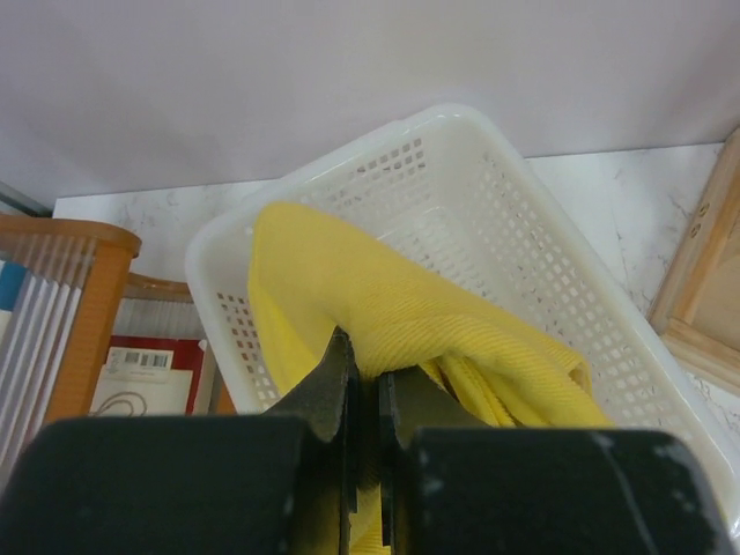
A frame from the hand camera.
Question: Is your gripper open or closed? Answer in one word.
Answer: Closed

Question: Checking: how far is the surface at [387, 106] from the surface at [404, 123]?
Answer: about 1.1 inches

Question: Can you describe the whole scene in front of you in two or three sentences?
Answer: My black gripper is holding a piece of yellow fabric over a white plastic basket with small holes in its sides. The basket sits on a pale marbled surface against a light wall. On the left is an orange-brown wooden rack beside some books, and on the right is part of a light wooden frame or tray.

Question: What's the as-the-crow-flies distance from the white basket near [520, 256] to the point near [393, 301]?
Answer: about 11.2 inches

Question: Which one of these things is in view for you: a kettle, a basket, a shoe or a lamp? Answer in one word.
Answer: Basket

